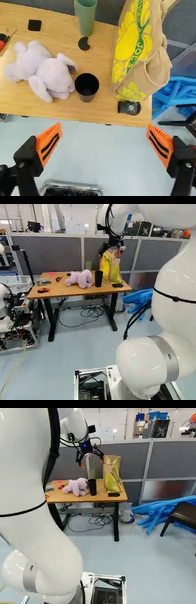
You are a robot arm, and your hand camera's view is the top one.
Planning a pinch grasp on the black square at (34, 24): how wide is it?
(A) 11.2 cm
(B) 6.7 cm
B
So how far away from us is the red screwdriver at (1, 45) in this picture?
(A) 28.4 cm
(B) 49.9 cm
B
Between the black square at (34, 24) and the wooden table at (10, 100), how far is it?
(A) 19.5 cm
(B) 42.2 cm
B
